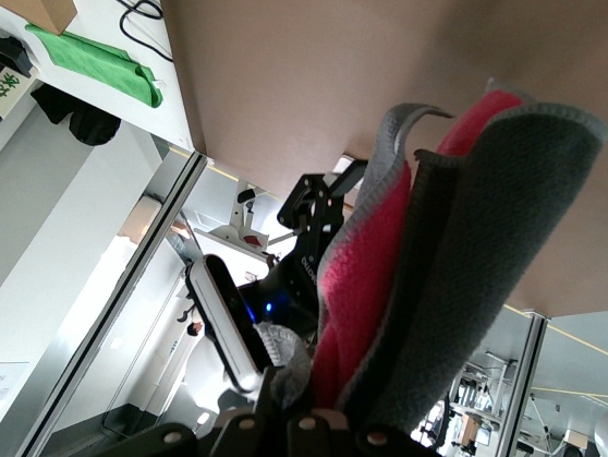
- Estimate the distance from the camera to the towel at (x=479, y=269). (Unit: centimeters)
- 13.5 cm
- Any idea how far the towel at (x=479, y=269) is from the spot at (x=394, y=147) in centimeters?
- 5.3 cm
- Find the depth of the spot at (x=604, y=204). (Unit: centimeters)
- 70.6 cm
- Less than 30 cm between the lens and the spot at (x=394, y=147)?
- Yes
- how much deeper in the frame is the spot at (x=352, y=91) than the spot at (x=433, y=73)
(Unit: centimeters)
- 11.6 cm
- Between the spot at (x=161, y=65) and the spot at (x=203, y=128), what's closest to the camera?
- The spot at (x=161, y=65)
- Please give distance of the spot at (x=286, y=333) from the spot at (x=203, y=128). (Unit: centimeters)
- 104.5 cm
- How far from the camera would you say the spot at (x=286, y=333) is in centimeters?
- 16.9 cm
